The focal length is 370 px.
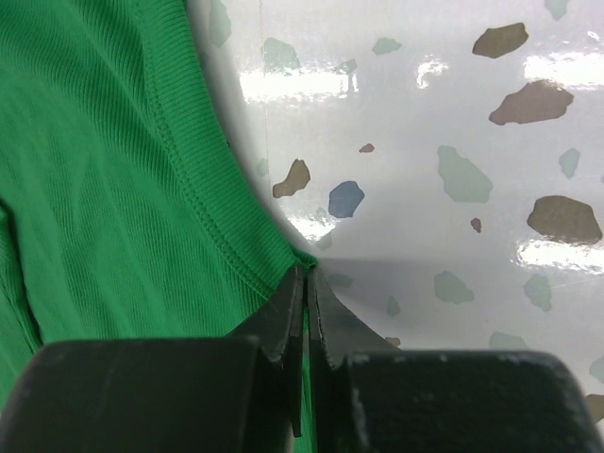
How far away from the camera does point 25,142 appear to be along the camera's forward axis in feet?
0.616

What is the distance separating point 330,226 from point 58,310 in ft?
0.595

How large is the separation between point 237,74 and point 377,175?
6.4cm

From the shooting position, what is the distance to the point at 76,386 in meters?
0.031

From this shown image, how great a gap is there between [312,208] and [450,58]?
0.069 m

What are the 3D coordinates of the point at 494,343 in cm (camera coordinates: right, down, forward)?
(6.8, 4.1, 13.5)

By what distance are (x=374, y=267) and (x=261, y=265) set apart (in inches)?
1.75

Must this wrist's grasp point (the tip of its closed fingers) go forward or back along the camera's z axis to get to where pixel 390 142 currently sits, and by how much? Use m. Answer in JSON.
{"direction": "back", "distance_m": 0.023}

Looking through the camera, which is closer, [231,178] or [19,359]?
[231,178]

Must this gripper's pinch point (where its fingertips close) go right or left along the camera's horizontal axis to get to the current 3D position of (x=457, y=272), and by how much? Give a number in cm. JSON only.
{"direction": "right", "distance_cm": 5.4}

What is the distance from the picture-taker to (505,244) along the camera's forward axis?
12.3 centimetres

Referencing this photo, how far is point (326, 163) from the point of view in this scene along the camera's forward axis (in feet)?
0.449

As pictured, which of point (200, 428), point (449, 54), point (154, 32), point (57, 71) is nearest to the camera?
point (200, 428)

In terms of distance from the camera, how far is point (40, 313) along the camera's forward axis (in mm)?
228

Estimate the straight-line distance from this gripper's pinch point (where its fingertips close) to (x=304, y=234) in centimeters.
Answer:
1.7

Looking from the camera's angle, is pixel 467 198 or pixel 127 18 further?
pixel 127 18

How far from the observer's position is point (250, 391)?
34 mm

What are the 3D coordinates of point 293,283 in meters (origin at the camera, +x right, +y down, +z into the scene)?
(-0.005, 0.017, 0.122)

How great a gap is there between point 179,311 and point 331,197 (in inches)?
3.74

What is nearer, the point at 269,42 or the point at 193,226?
the point at 269,42

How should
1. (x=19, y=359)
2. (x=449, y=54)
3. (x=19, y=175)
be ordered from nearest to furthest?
(x=449, y=54) < (x=19, y=175) < (x=19, y=359)

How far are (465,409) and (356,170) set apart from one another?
0.361 feet

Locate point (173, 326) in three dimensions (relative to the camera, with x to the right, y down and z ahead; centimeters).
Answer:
(-6.8, 4.7, 18.4)

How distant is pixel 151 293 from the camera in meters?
0.182

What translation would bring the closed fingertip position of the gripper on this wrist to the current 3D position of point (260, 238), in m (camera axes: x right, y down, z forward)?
(-0.018, -0.015, 0.000)

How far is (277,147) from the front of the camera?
0.142m

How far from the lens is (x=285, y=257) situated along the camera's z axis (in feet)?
0.495
